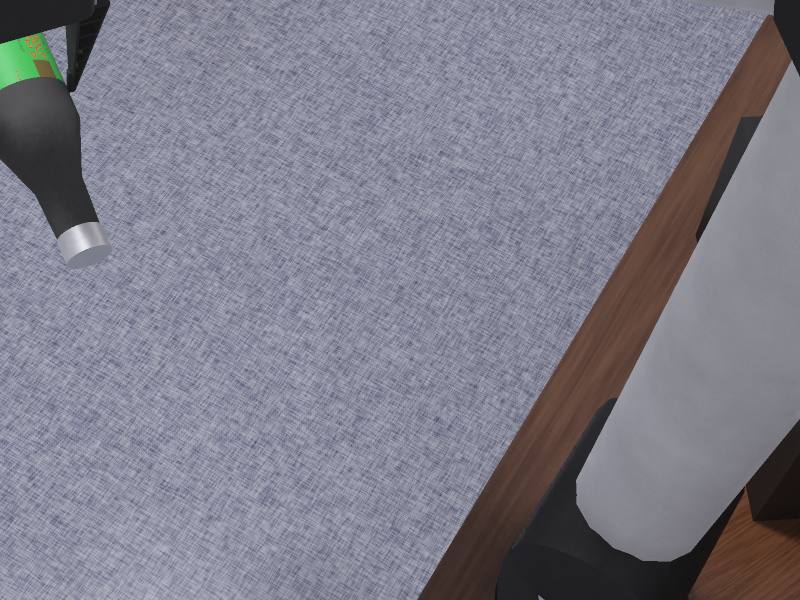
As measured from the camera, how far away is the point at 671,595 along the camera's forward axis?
2.812 feet

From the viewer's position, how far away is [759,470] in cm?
108.8

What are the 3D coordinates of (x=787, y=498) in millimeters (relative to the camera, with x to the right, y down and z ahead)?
(289, 148, 1071)

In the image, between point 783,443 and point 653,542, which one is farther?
point 783,443

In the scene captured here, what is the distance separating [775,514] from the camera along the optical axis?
1.101 metres

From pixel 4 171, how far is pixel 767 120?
179.2cm

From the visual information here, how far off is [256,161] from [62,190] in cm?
128.4

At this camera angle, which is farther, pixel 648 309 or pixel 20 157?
pixel 648 309

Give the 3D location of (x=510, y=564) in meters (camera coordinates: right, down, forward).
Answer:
(0.081, 0.194, 1.053)

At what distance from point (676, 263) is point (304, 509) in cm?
83.9

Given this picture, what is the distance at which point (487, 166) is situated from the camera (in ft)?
7.171

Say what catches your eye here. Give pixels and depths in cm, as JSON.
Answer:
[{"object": "bottle", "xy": [48, 147], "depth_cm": 90.6}]

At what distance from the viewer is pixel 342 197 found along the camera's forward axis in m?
2.152

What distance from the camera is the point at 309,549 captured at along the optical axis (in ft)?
6.188

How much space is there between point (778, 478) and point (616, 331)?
0.666 ft

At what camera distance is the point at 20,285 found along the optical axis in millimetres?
2066

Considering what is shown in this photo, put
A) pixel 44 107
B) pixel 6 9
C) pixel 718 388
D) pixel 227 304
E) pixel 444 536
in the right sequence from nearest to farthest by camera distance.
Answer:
pixel 718 388, pixel 6 9, pixel 44 107, pixel 444 536, pixel 227 304

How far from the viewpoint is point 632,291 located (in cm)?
120.8
